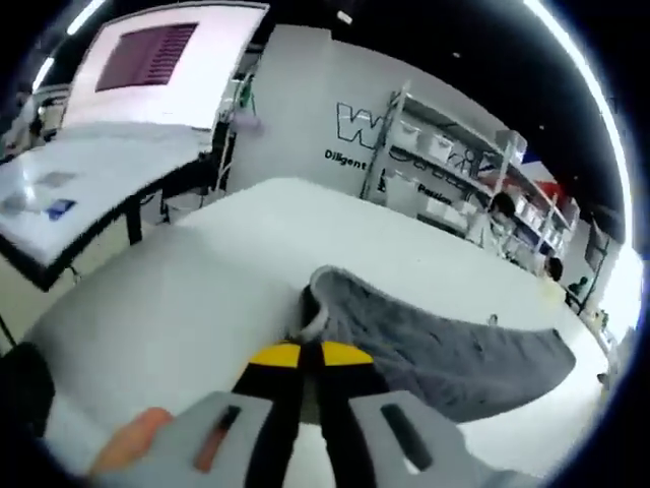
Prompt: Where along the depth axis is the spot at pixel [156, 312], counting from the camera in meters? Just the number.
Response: 0.16

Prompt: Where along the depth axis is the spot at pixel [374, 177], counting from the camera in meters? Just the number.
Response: 2.24

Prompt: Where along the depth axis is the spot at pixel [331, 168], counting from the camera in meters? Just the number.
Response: 2.62

